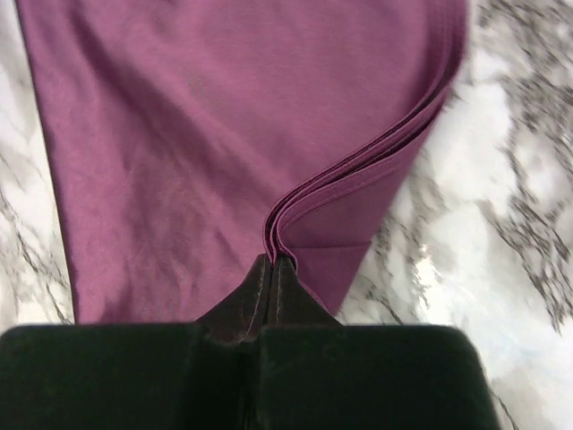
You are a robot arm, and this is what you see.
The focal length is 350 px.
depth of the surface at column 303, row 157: 19 cm
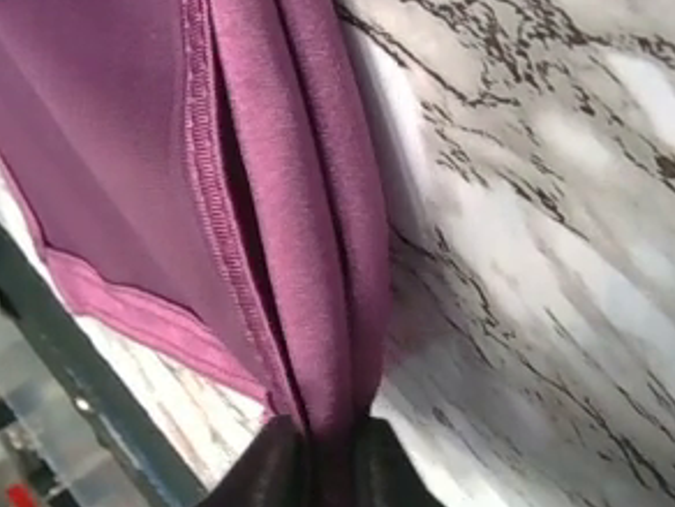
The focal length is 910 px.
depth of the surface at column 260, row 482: 11 cm
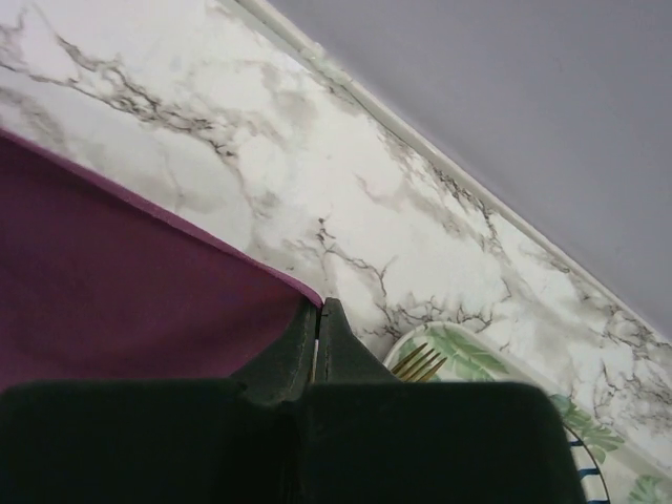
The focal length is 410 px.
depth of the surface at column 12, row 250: 19 cm
